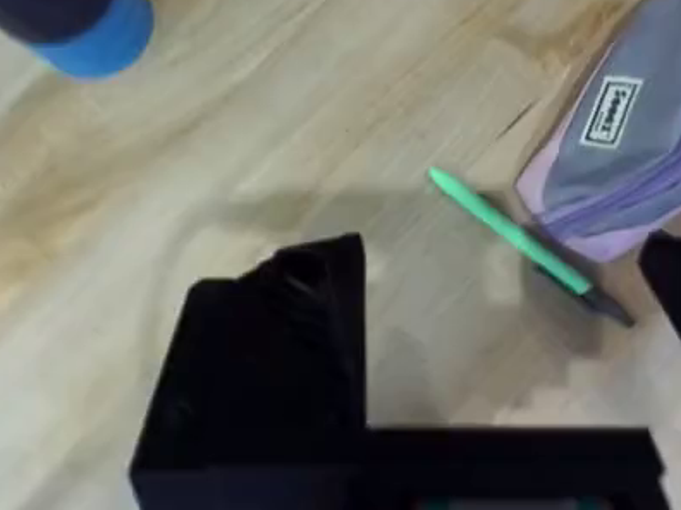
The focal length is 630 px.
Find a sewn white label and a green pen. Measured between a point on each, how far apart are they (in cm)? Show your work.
Sewn white label: pixel (619, 88), depth ≈ 32.5 cm
Green pen: pixel (472, 201), depth ≈ 36.5 cm
Offset in the image plane ≈ 9.1 cm
Depth offset = 36.5 - 32.5 = 4.0 cm
Straight-line distance = sqrt(offset in the image plane^2 + depth offset^2) = sqrt(9.1^2 + 4.0^2) = 9.9 cm
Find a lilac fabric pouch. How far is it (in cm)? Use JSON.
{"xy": [638, 155], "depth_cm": 30.1}
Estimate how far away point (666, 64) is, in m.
0.304
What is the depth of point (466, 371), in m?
0.361
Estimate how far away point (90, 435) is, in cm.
35.4
